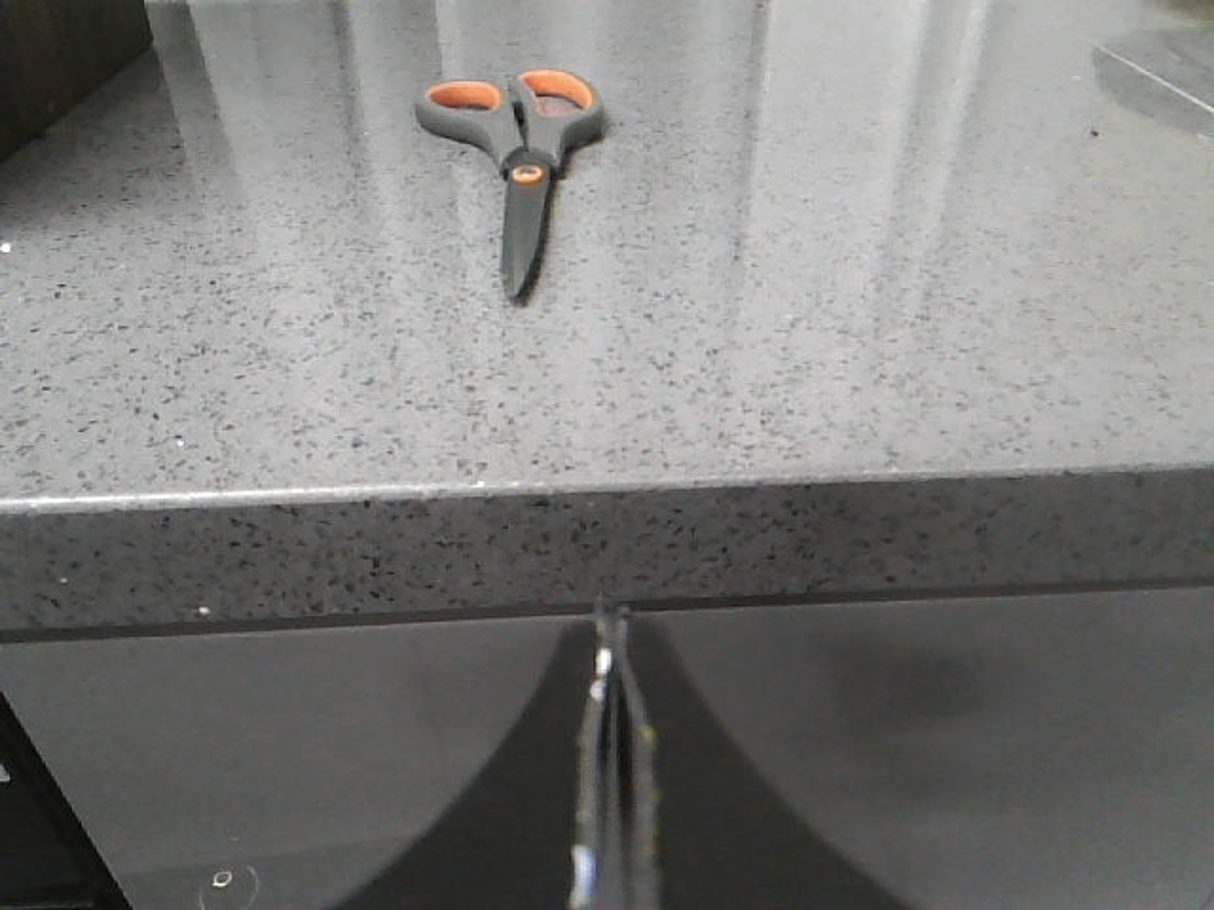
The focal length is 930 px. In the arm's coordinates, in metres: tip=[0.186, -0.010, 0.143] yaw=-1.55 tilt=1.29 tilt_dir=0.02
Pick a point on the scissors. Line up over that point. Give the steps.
Scissors: at (545, 112)
Spot straight below the gripper: (630, 853)
Gap right in the image: about -0.023 m
Gap up in the image: about 0.332 m
Image right, in the arm's axes = (cos(yaw), sin(yaw)) = (cos(-1.55), sin(-1.55)) = (0.021, -1.000)
Image up, in the arm's axes = (-sin(yaw), cos(yaw)) = (1.000, 0.021)
Move = gap right * image right + gap up * image up = -0.023 * (0.021, -1.000) + 0.332 * (1.000, 0.021) = (0.332, 0.030) m
Goal = tip + move = (0.186, -0.010) + (0.332, 0.030) = (0.518, 0.020) m
Distance to move = sqrt(0.332^2 + 0.030^2) = 0.333 m
Lined up before moving (within 0.02 m)? 0.333 >= 0.02, so no
